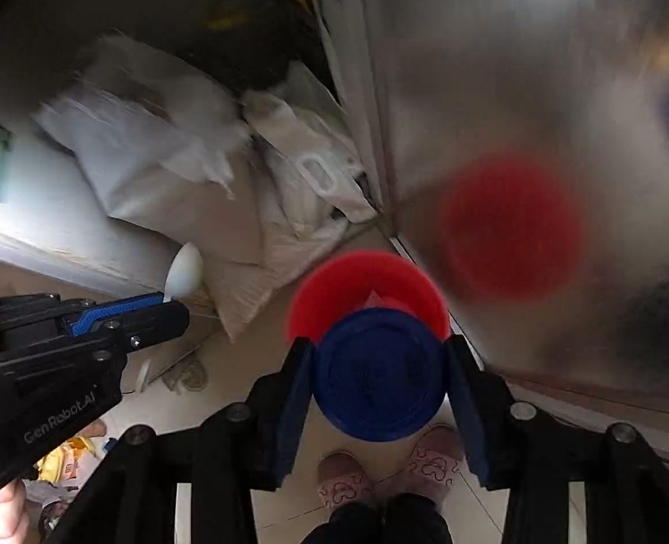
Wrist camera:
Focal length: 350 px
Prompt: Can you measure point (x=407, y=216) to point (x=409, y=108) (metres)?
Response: around 0.247 m

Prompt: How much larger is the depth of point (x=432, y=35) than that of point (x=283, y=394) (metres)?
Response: around 0.046 m

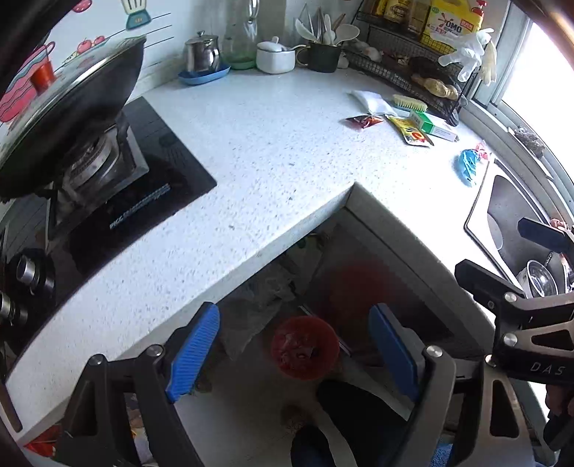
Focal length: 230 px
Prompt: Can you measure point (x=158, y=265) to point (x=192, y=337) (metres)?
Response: around 0.153 m

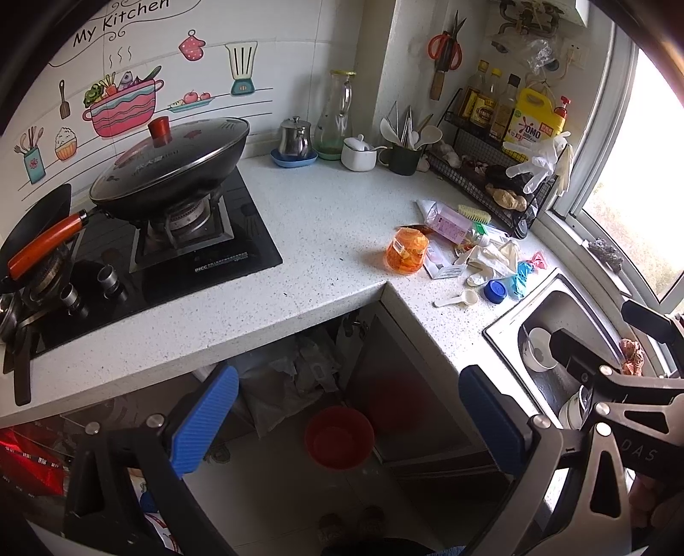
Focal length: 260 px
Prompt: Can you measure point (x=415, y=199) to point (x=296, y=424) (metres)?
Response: around 0.926 m

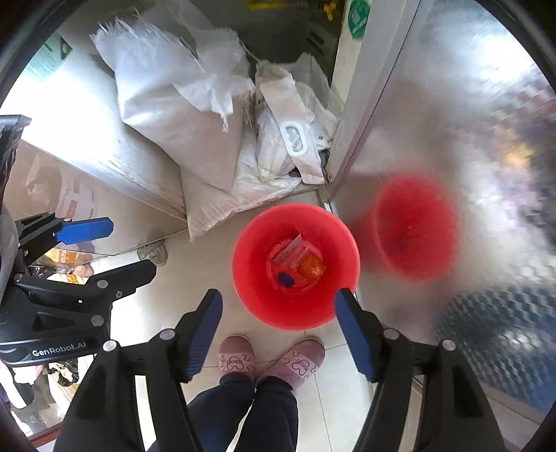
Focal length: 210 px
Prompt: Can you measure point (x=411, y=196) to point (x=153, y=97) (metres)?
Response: around 0.333 m

